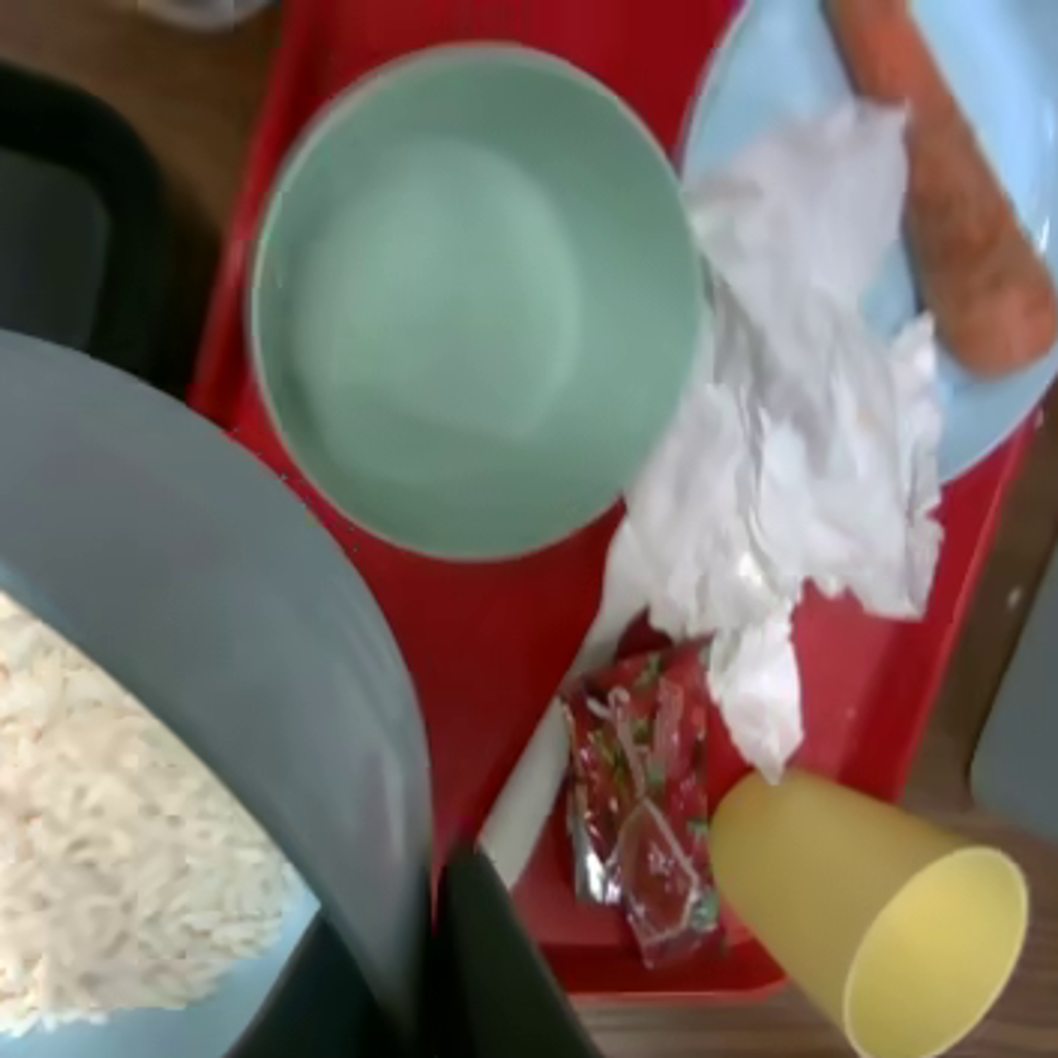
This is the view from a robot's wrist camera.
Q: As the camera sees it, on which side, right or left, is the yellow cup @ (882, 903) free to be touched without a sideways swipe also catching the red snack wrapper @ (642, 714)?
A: Right
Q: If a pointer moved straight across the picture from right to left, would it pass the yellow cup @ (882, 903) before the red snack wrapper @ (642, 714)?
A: Yes
